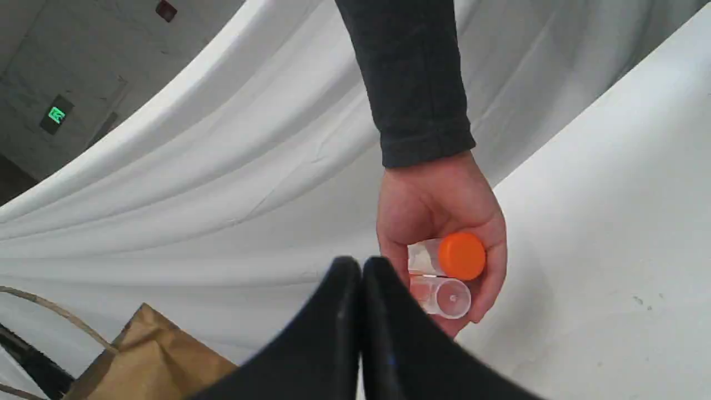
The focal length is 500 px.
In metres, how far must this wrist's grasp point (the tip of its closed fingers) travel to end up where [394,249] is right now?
0.261

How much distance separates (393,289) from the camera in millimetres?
99

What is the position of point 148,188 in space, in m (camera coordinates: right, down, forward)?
(-0.494, 0.042, 1.180)

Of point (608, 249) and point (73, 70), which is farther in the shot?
point (73, 70)

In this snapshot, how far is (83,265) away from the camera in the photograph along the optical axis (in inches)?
48.52

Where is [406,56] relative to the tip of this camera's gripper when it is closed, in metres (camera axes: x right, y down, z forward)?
(0.031, -0.107, 0.225)

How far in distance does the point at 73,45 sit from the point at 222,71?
2.995m

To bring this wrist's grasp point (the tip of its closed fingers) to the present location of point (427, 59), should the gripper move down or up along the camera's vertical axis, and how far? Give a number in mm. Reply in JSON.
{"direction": "up", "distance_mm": 106}

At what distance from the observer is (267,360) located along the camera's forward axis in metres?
0.071

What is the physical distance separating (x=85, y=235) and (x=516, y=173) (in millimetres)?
1035

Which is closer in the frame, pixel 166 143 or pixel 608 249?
pixel 608 249

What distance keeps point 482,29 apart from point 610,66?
325 mm

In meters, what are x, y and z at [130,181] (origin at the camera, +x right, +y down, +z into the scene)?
(-0.532, 0.026, 1.173)

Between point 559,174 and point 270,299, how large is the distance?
0.929 metres

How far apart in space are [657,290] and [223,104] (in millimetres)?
919

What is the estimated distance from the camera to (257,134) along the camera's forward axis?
3.659ft

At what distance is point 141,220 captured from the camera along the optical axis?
1212 mm

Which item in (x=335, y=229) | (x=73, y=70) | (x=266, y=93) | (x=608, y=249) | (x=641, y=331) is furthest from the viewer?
(x=73, y=70)

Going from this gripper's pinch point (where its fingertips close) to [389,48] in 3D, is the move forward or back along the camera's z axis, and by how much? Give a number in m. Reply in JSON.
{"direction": "forward", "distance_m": 0.226}

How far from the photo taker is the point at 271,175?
46.07 inches

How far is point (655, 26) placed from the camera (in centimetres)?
112.1

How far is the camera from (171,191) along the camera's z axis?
3.889 feet

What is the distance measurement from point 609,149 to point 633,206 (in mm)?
104

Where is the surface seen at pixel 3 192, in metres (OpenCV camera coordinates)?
(-2.565, 0.158, 3.647)

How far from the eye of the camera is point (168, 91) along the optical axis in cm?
108.8

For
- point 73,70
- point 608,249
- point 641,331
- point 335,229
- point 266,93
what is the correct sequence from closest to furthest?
point 641,331, point 608,249, point 266,93, point 335,229, point 73,70

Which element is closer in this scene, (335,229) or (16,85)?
(335,229)
